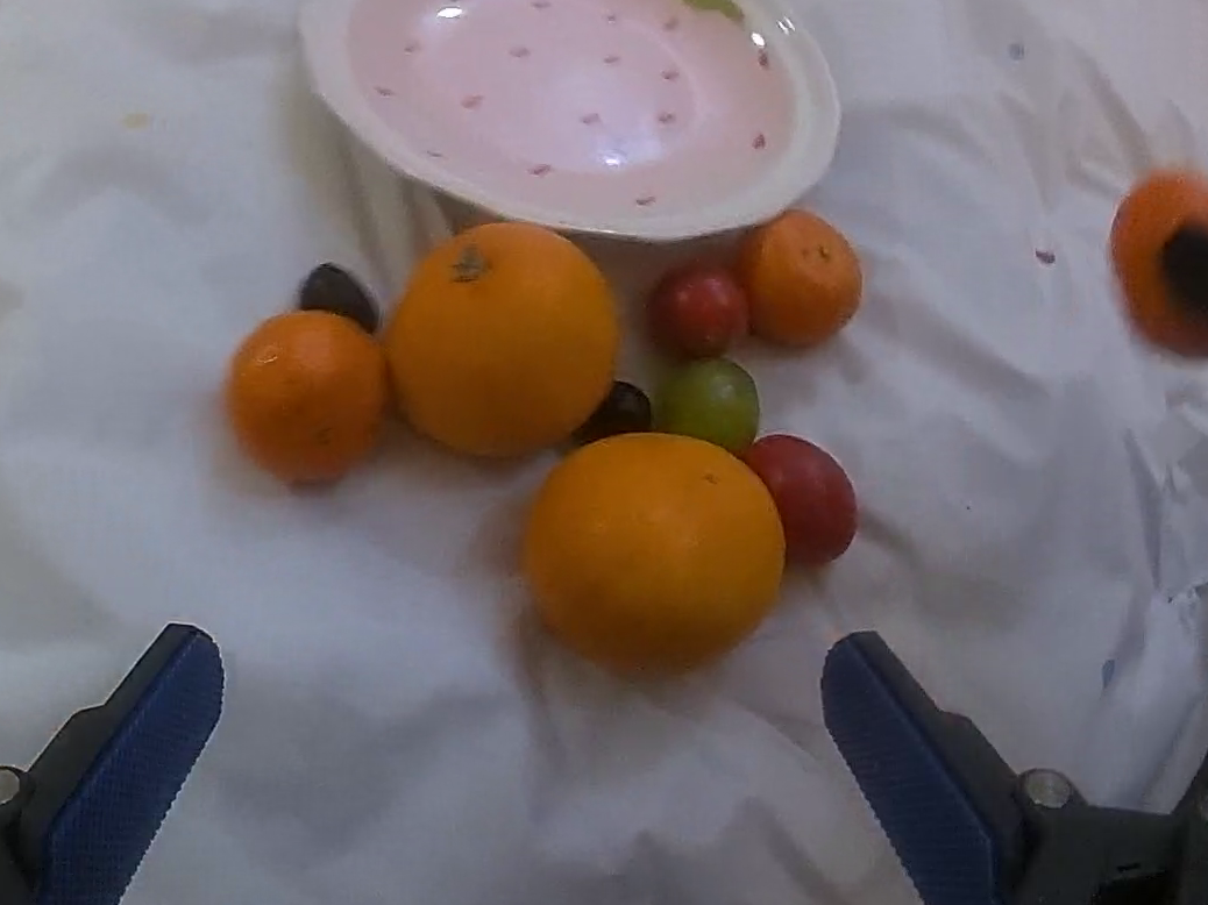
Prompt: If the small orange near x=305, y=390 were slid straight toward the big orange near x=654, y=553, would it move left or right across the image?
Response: right

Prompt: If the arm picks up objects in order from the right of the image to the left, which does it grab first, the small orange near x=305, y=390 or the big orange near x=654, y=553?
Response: the big orange

